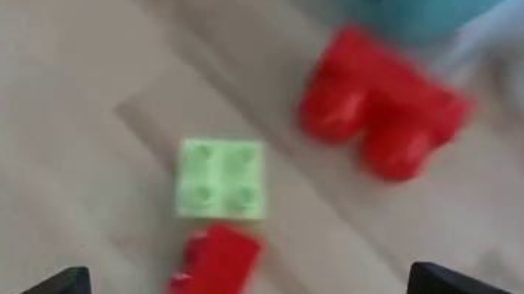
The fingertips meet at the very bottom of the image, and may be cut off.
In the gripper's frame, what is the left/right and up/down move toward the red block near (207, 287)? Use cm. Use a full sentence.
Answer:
To line the gripper up with the red block near (207, 287) in its own frame, it should move 1.4 cm to the left and 2.3 cm down.
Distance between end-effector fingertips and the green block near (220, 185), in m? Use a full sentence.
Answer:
The Euclidean distance from the gripper fingertips to the green block near (220, 185) is 0.077 m.
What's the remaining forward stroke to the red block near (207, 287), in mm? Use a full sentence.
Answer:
The forward distance from the fingertips along the gripper's pointing direction to the red block near (207, 287) is 43 mm.
